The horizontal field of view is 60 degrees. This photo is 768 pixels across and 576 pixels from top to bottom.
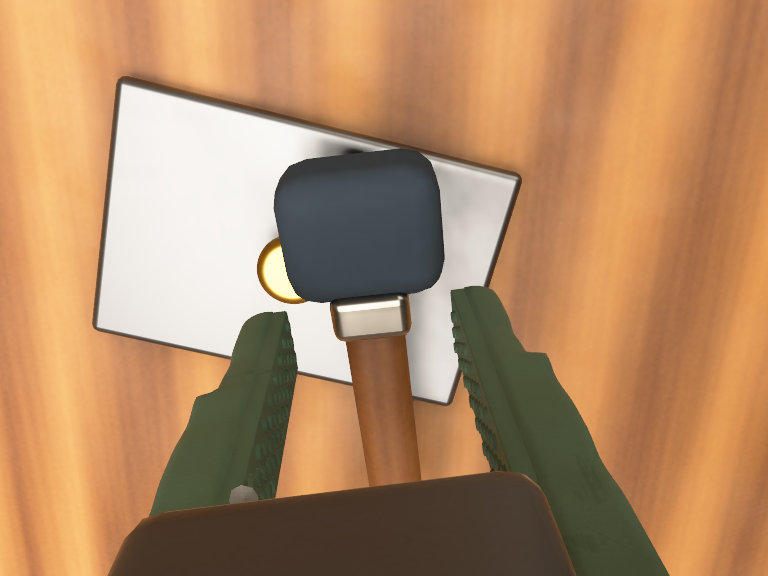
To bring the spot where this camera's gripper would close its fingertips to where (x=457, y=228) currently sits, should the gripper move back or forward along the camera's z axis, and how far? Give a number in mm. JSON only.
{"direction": "forward", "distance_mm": 45}

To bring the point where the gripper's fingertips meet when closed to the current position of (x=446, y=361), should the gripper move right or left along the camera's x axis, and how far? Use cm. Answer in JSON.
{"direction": "right", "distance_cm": 2.4}

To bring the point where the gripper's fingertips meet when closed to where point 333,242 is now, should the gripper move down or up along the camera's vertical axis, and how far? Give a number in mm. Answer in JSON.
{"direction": "up", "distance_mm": 21}

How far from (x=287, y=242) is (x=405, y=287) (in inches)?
1.20

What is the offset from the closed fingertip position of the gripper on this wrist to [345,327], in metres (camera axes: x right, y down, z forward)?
(-0.007, -0.001, -0.002)

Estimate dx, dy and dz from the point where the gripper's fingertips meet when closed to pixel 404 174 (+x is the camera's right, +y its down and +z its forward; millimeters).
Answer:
(8, -36, -17)

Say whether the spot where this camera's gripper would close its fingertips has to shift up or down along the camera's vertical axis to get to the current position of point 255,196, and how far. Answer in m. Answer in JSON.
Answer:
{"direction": "up", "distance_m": 0.039}

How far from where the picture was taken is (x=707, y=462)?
0.250m

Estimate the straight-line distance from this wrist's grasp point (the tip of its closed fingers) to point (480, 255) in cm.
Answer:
6.2

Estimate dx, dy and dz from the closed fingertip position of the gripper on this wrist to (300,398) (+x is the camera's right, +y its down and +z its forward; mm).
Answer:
(-27, 30, 73)

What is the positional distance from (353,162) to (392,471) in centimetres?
9.0

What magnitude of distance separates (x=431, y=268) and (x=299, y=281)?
0.032m

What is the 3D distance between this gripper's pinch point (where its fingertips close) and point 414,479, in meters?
0.055

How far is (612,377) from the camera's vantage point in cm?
23.8

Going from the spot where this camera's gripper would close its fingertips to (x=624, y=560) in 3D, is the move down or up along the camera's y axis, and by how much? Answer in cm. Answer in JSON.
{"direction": "down", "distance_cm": 2.2}

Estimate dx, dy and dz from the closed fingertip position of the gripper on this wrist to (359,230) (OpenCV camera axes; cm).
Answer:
(-0.3, -2.4, -1.4)

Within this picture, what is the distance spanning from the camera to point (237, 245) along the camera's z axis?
0.215 metres

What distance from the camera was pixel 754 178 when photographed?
21.3 centimetres

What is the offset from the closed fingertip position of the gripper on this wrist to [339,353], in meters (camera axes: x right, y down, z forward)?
(-0.012, 0.012, 0.060)

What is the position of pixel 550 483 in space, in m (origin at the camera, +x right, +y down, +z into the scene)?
(0.023, 0.028, 0.094)
